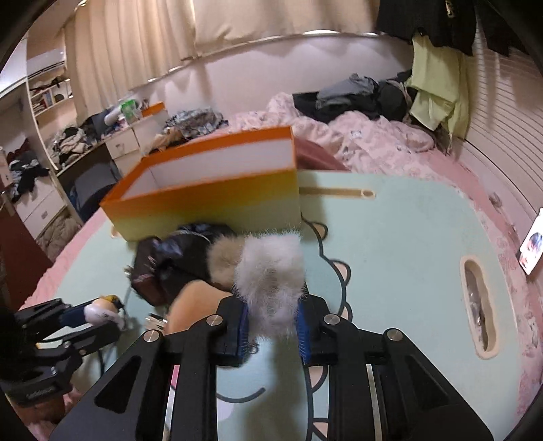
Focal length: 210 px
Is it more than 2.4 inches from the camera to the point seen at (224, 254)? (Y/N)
Y
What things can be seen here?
Table, open box, white fluffy item, dark item, tan items, clothes, curtain, shelves
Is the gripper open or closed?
It is partly open, with a gap between its two fingers.
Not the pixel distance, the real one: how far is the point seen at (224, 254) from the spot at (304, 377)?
around 4.0 inches
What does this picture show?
A black gripper reaches over a pale table with a few items and an open box on it, in a room with clothes lying and hanging around.
